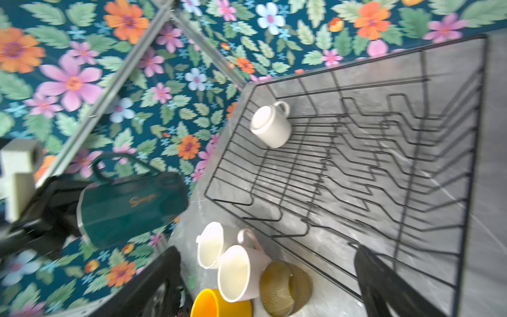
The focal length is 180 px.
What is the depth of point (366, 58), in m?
0.47
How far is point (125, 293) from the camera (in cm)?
6.9
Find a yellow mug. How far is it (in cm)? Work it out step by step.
Pixel: (210, 305)
Edge pixels: (193, 302), (250, 302)
Span in the image = 250 − 193 = 57 px
Physical span ≈ 11.8 cm
Distance from the camera = focal length × physical span / span in the image = 180 × 11.8 / 57 = 37.3 cm
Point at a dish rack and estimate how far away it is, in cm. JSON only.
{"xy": [368, 177], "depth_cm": 33.8}
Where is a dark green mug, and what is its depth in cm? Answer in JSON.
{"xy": [124, 207], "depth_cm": 22.6}
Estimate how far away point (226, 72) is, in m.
0.81
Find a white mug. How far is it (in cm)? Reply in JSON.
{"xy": [270, 124], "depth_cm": 43.2}
